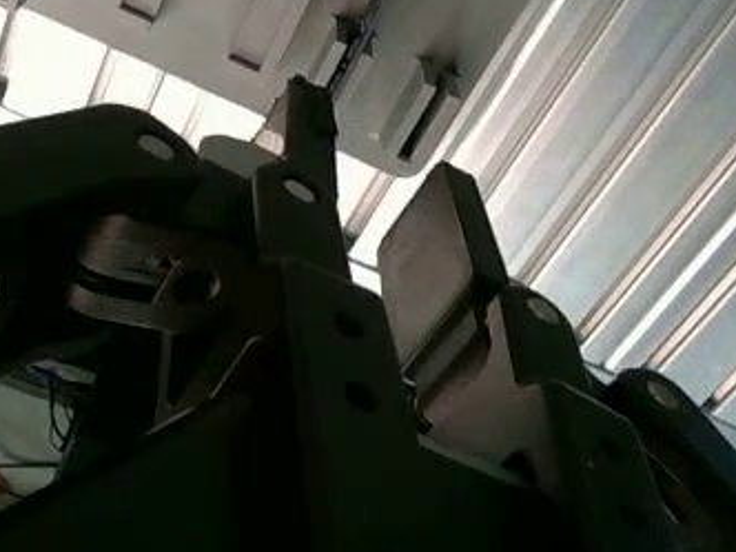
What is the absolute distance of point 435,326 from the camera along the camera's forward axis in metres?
0.136

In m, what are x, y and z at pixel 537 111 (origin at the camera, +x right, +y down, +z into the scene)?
(0.067, -0.065, 0.352)

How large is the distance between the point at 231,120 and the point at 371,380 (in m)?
0.280

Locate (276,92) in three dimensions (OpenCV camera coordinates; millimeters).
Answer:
(-36, -72, 340)

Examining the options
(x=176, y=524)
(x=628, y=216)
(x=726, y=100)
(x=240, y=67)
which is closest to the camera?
(x=176, y=524)

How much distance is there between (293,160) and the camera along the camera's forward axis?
12.8 cm

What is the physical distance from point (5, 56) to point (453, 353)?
27.8 cm

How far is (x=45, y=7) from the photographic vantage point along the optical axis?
0.321 m

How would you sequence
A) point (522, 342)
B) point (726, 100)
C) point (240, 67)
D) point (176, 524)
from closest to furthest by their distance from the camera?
point (176, 524), point (522, 342), point (240, 67), point (726, 100)

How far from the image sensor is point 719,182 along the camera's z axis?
1.213ft

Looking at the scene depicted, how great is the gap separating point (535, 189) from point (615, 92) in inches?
2.01

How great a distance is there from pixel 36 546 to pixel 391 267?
10.2cm

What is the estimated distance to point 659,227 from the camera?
383mm

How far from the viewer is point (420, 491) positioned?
81 millimetres

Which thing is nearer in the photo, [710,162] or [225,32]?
[225,32]

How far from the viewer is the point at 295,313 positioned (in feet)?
0.304

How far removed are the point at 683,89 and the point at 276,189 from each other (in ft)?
0.893

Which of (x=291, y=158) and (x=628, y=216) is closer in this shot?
(x=291, y=158)

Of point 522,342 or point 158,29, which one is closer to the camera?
point 522,342

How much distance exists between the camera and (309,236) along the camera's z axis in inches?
4.44

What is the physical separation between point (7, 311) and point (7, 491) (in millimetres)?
1536

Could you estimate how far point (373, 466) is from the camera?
80mm

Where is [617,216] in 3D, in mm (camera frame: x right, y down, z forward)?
(105, -26, 379)
